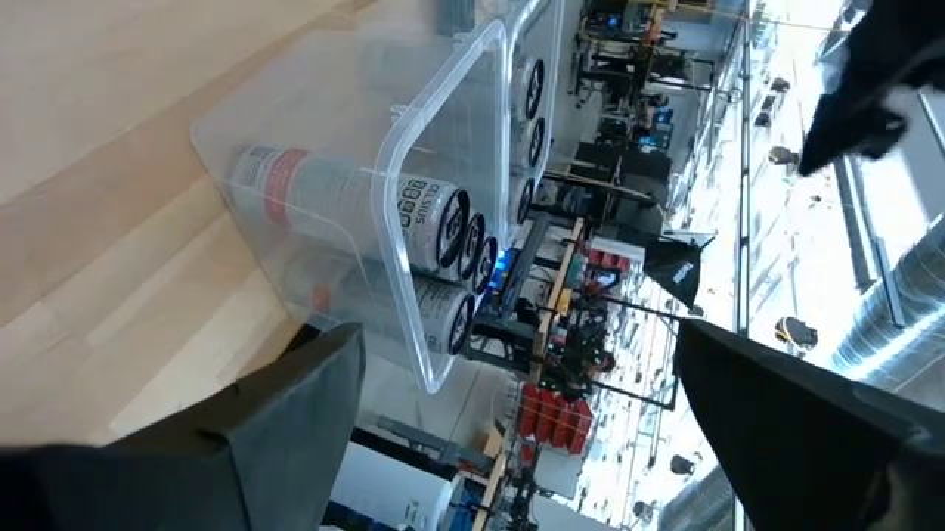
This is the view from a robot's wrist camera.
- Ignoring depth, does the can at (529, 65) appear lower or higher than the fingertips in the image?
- The can at (529, 65) is higher in the image.
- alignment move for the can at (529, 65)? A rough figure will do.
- The offset is 0.04 m right and 0.07 m up.
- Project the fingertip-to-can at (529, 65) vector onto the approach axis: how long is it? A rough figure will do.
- Around 0.33 m to go.
